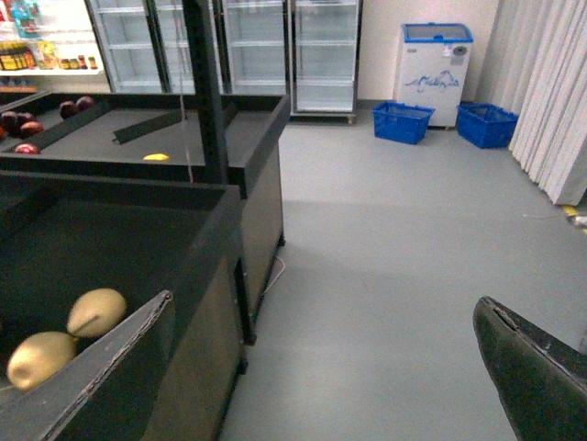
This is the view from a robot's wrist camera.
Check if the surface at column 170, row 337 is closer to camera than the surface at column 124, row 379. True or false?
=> False
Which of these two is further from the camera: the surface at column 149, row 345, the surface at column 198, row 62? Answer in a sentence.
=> Between the surface at column 149, row 345 and the surface at column 198, row 62, the more distant from the lens is the surface at column 198, row 62.
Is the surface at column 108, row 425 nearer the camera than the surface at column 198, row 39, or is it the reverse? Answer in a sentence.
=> Checking the surface at column 108, row 425 against the surface at column 198, row 39, the one with less depth is the surface at column 108, row 425.
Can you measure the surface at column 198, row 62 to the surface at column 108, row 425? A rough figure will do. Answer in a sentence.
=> The Euclidean distance from the surface at column 198, row 62 to the surface at column 108, row 425 measures 87cm.
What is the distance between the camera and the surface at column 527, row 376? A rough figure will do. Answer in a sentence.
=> Measured from the camera, the surface at column 527, row 376 is 8cm away.
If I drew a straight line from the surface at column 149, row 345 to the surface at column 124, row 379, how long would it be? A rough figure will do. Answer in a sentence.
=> The surface at column 124, row 379 lies at a distance from the surface at column 149, row 345 of about 1cm.
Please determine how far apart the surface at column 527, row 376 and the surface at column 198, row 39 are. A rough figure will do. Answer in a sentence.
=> The surface at column 527, row 376 and the surface at column 198, row 39 sit about 88cm from each other.
